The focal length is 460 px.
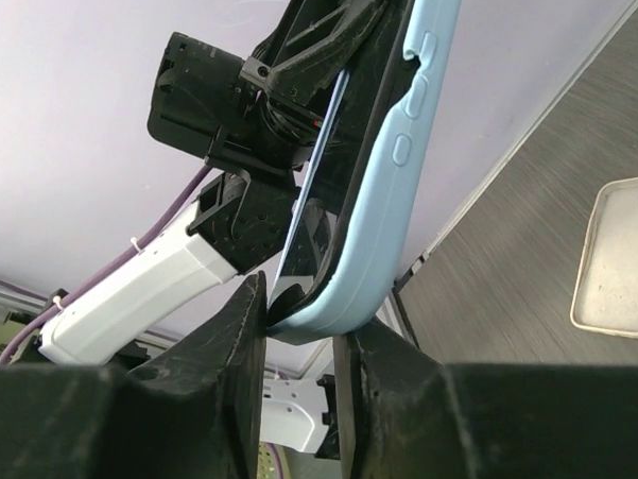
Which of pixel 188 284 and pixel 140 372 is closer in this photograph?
pixel 140 372

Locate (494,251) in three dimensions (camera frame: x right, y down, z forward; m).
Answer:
(0.220, 0.015, 0.579)

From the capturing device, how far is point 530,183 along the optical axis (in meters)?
0.57

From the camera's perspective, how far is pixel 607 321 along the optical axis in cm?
41.5

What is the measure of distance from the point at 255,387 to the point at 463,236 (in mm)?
589

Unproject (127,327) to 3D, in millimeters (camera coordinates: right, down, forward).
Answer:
(-157, 72, 373)

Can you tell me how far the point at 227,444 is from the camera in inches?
2.58

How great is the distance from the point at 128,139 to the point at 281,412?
417 millimetres

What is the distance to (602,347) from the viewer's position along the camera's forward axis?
1.354ft

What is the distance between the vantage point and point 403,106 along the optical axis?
0.323 ft

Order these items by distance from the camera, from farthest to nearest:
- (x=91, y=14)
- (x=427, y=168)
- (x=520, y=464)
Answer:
1. (x=427, y=168)
2. (x=91, y=14)
3. (x=520, y=464)

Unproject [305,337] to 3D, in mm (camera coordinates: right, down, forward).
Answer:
(-3, 23, 108)

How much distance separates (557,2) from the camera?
1.958 ft

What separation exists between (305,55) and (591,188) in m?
0.42

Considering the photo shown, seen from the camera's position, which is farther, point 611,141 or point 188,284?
point 611,141

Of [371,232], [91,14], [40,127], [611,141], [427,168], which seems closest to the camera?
[371,232]

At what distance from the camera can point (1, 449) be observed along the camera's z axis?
1.19 inches

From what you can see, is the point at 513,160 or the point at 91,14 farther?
the point at 513,160

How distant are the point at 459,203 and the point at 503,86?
0.617 ft

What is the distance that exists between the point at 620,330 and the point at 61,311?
479mm

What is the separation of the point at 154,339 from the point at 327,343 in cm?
30.7

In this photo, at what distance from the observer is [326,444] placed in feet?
1.56

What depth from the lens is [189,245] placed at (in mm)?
337
